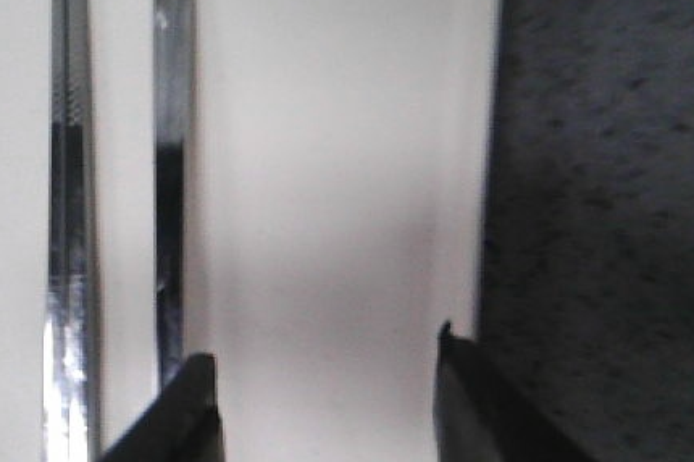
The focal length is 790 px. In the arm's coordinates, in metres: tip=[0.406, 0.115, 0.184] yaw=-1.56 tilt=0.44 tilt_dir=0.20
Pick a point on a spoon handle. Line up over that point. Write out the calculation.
Spoon handle: at (171, 142)
Spot straight below the gripper: (359, 345)
Gap right in the picture ≈ -0.042 m
Gap up in the picture ≈ 0.048 m
Picture right, in the arm's axes = (cos(yaw), sin(yaw)) = (cos(-1.56), sin(-1.56)) = (0.011, -1.000)
Picture up, in the arm's axes = (-sin(yaw), cos(yaw)) = (1.000, 0.011)
Move = gap right · picture right + gap up · picture up = -0.042 · (0.011, -1.000) + 0.048 · (1.000, 0.011) = (0.048, 0.043) m
Goal = tip + move = (0.406, 0.115) + (0.048, 0.043) = (0.454, 0.158) m
Distance to move = √(0.048² + 0.043²) = 0.064 m
Lined up before the move (within 0.02 m)? 0.064 ≥ 0.02, so no
